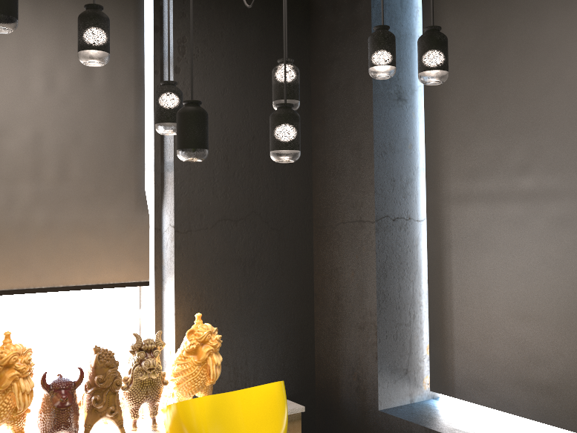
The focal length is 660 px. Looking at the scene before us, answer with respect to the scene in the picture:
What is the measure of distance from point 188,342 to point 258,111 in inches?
67.3

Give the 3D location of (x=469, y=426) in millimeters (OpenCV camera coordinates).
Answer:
(1063, 1233, 3939)

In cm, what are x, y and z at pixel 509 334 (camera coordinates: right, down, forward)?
(130, 70, 396)

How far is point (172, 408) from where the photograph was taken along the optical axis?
10.3 feet

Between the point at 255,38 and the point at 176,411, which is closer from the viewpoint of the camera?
the point at 176,411

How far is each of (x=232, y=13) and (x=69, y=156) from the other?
148 cm

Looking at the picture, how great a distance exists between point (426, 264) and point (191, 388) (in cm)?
179

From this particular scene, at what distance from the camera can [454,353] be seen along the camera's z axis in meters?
4.31

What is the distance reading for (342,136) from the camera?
4549mm

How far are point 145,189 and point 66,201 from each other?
0.55 metres

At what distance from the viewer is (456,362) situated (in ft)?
14.1

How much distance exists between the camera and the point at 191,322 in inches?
169

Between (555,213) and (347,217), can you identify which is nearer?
(555,213)

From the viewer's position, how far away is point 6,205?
386cm

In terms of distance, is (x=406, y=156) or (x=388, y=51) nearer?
(x=388, y=51)

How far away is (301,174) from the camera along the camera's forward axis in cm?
480

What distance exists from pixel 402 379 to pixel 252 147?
1.86 metres

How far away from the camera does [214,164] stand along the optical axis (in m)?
4.40

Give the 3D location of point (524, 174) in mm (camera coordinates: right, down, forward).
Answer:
(1368, -242, 3847)

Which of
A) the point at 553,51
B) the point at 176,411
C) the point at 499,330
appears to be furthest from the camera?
the point at 499,330

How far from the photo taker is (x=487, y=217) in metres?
4.07

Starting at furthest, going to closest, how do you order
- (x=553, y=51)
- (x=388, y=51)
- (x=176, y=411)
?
(x=553, y=51) → (x=176, y=411) → (x=388, y=51)

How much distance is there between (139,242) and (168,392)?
98 cm
